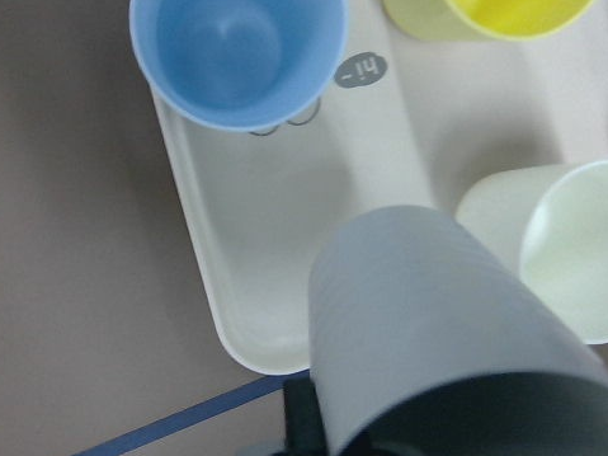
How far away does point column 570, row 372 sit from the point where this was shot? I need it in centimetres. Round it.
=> about 12 centimetres
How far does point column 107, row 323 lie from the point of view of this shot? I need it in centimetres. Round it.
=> about 31 centimetres
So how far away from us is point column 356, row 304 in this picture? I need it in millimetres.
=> about 148 millimetres
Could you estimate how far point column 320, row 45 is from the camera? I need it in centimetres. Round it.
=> about 25 centimetres
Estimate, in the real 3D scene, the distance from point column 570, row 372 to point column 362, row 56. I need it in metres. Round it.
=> about 0.23 metres
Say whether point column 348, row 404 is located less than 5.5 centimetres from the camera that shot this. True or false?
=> false
